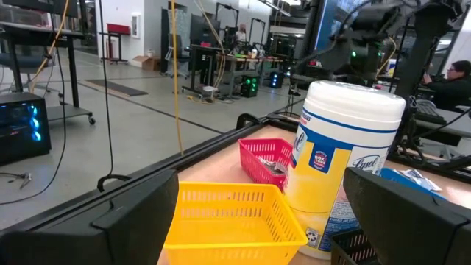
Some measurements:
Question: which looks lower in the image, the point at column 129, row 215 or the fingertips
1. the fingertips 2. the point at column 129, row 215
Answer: 2

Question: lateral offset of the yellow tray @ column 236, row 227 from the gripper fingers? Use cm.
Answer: 1.2 centimetres to the left

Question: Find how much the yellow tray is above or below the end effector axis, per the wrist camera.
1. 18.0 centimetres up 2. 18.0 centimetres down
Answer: 2

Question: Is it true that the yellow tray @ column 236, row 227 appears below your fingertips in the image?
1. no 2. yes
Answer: 2

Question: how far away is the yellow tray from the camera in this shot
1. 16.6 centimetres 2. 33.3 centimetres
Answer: 2

